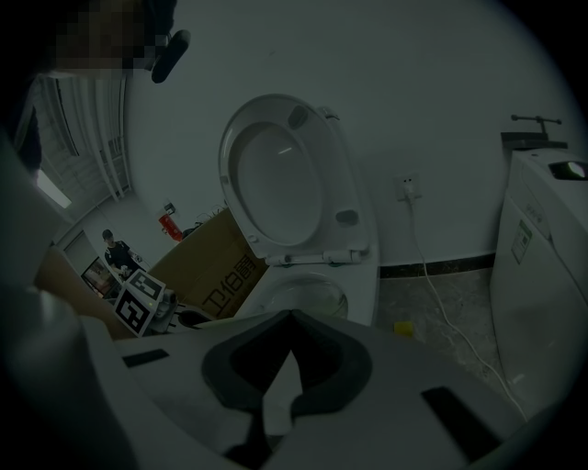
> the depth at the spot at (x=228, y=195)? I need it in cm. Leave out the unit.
38.4
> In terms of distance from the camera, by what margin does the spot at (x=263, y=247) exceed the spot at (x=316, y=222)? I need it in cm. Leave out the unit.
15.4
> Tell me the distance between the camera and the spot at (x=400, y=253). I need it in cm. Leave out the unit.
49.8
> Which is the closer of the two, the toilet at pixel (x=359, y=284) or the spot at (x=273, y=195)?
toilet at pixel (x=359, y=284)
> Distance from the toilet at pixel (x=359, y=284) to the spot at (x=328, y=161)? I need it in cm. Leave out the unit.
24.3
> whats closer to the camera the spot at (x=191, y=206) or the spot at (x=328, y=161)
spot at (x=328, y=161)
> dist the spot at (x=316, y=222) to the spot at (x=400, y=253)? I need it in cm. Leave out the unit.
46.9
